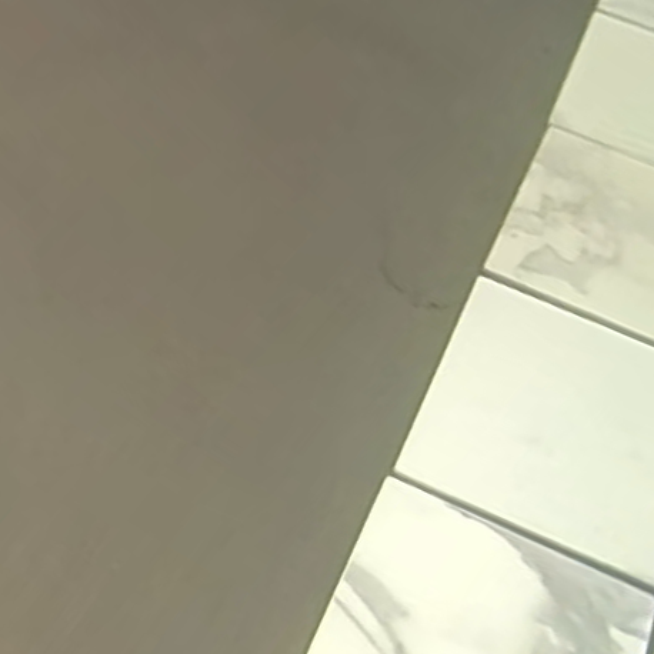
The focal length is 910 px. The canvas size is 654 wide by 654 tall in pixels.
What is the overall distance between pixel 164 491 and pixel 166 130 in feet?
1.89

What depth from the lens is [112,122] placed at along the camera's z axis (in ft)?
4.28

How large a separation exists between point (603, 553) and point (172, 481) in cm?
44.8

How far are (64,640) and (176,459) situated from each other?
0.22 metres

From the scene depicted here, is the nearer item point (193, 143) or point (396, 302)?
point (396, 302)

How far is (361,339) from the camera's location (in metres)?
1.05

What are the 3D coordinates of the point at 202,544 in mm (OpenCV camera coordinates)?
(-127, 221, 910)

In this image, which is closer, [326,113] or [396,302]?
[396,302]

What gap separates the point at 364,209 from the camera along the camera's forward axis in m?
1.29

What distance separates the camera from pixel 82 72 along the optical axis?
4.280 ft

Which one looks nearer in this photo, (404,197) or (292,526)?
(292,526)

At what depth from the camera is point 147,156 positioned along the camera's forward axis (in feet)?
4.29

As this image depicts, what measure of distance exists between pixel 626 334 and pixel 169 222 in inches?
25.47

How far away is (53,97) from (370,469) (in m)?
0.74

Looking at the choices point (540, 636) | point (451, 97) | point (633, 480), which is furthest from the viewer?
point (451, 97)

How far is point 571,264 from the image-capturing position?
3.594 feet

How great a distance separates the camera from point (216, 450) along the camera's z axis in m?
0.98

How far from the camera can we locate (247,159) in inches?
51.23

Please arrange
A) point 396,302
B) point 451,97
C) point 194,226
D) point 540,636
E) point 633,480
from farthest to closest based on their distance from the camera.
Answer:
1. point 194,226
2. point 451,97
3. point 396,302
4. point 633,480
5. point 540,636

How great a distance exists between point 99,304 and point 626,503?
2.322ft

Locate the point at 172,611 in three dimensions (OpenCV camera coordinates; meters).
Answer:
(-0.148, 0.273, 0.857)

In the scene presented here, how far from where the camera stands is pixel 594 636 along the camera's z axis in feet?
2.78

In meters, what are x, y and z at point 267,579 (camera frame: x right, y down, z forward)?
(-0.058, 0.245, 0.873)
